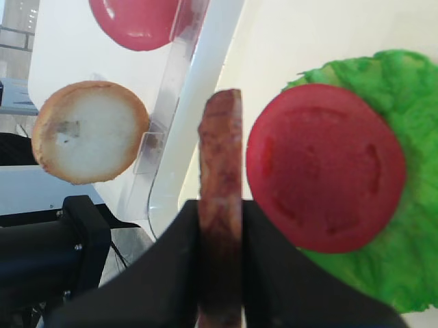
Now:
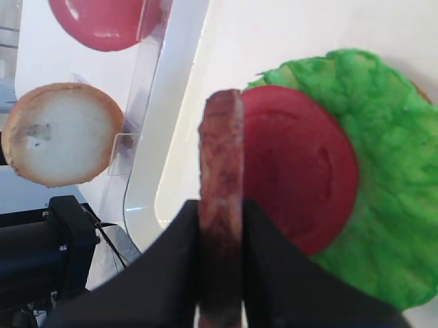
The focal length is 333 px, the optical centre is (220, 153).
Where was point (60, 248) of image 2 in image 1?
[75, 247]
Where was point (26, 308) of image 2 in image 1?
[38, 307]
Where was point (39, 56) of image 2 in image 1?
[56, 57]
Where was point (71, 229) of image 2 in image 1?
[87, 229]
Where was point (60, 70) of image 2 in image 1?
[79, 70]
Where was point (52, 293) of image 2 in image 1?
[65, 293]
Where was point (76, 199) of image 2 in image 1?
[90, 200]
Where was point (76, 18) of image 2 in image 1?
[112, 17]
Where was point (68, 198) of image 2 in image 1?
[83, 198]
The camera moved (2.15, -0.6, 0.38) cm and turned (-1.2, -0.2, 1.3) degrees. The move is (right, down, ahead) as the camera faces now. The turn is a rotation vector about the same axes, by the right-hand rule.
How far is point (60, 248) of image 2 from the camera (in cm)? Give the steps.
Same point in image 1: (75, 247)
Lens distortion: small
Corrected for the turn = (75, 247) rotated by (1.2, 0.2, -1.3) degrees = (79, 243)
Shift in x = 79 − 60 = 19 px
Pixels from centre = 79 − 220 = -141 px
Depth = (focal length × move right − pixels from centre × move ahead) ÷ shift = (333 × 2.15 − (-141) × 0.38) ÷ 19 = (715.95 − (-53.58)) ÷ 19 = 769.53 ÷ 19 = 40.5 cm
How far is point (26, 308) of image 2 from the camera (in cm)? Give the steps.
Same point in image 1: (38, 307)
Lens distortion: small
Corrected for the turn = (38, 307) rotated by (1.2, 0.2, -1.3) degrees = (45, 302)
Shift in x = 45 − 26 = 19 px
Pixels from centre = 45 − 220 = -175 px
Depth = (focal length × move right − pixels from centre × move ahead) ÷ shift = (333 × 2.15 − (-175) × 0.38) ÷ 19 = (715.95 − (-66.5)) ÷ 19 = 782.45 ÷ 19 = 41.2 cm
